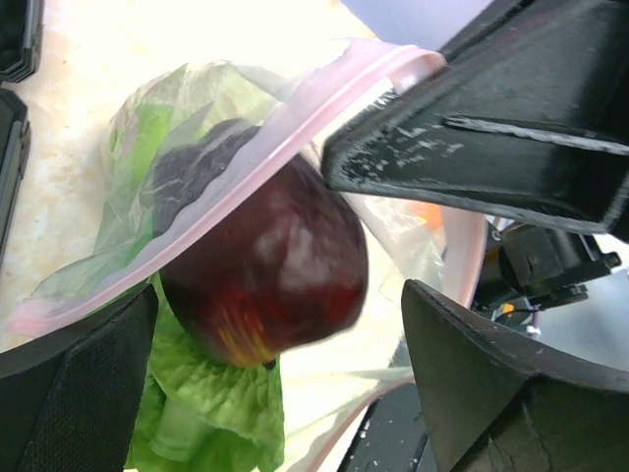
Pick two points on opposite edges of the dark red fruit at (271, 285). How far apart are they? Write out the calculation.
Physical size ≈ 6.5 cm
Edge pixels: (201, 345), (355, 214)
Size in the image = sqrt((355 - 201)^2 + (345 - 214)^2) = 202 px
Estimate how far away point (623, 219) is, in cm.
11.4
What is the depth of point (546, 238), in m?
0.387
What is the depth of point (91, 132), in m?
0.380
